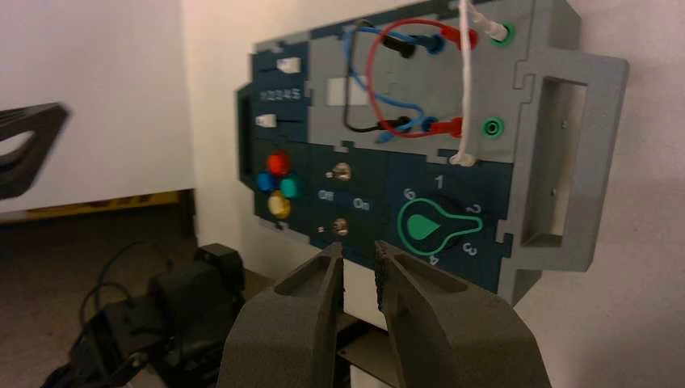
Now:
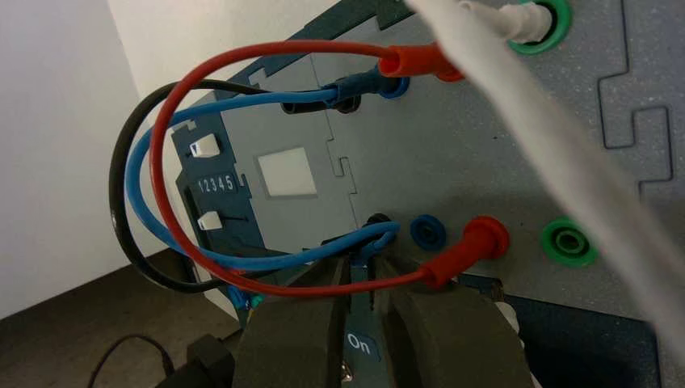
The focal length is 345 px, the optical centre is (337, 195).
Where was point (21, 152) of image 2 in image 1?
[80, 68]
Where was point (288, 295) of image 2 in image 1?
on the gripper
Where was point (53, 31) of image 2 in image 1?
out of view
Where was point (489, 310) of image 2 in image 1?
on the gripper
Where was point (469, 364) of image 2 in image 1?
on the gripper
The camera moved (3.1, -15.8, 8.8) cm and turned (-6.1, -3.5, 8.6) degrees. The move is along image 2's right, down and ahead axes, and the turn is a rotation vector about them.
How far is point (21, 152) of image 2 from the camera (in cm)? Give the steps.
In image 1: (80, 68)
Lens distortion: small
Corrected for the turn = (80, 68) rotated by (6.1, 3.5, -8.6) degrees = (84, 70)
Disparity in y = 70 - 152 = -82 px
Pixels from centre = 70 - 195 = -125 px
Depth = (focal length * move down - pixels from centre * move ahead) / disparity = (345 * (-15.8) - (-125) * 8.8) / (-82) = (-5451 - (-1100)) / (-82) = -4351 / (-82) = 53.1 cm
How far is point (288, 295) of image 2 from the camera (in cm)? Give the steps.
In image 1: it moves with the camera, so can't triangulate
Depth by eye ≈ 8.4 cm
